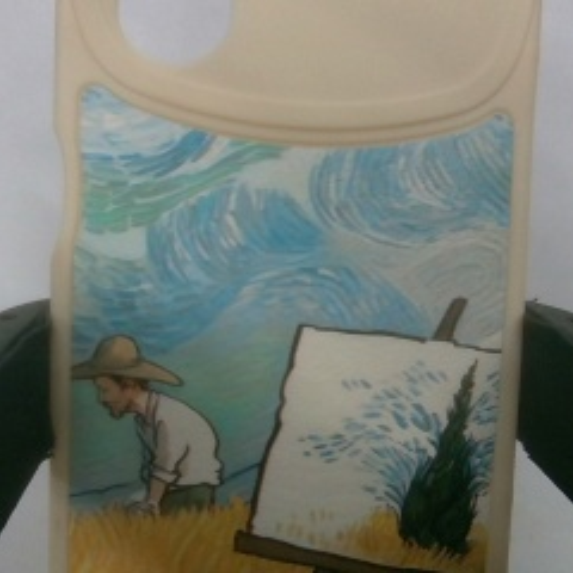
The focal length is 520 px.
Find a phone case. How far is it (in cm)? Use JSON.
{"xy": [287, 299], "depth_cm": 7.5}
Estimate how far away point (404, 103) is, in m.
0.075
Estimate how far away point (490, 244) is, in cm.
7.7
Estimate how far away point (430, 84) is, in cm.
7.5
